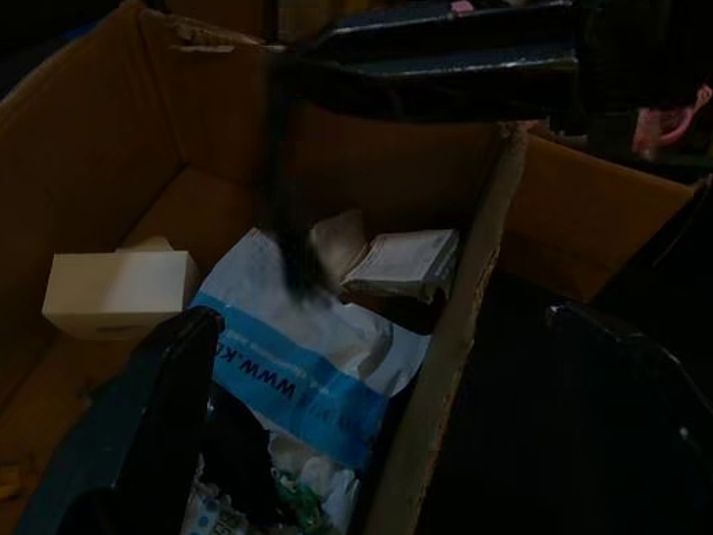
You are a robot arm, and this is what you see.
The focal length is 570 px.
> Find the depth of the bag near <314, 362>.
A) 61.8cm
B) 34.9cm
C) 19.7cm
B)
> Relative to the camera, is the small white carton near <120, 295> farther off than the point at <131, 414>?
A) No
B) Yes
B)
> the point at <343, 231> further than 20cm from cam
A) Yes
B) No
A)
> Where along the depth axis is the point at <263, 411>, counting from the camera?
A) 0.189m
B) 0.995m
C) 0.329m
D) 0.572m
C)
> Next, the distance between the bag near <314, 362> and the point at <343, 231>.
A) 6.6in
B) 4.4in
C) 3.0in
B)
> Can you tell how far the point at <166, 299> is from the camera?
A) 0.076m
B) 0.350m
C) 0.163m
B)
